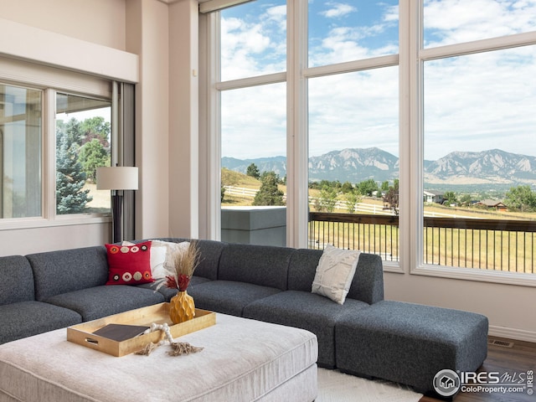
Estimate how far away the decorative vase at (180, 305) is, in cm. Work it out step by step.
Endpoints: (181, 291), (181, 323)
True size: about 18.7 cm
Apparent size = 323 - 291 = 32 px
Focal length: about 470 px
Distance from the camera = focal length * true size / apparent size = 470 * 18.7 / 32 = 274.7 cm
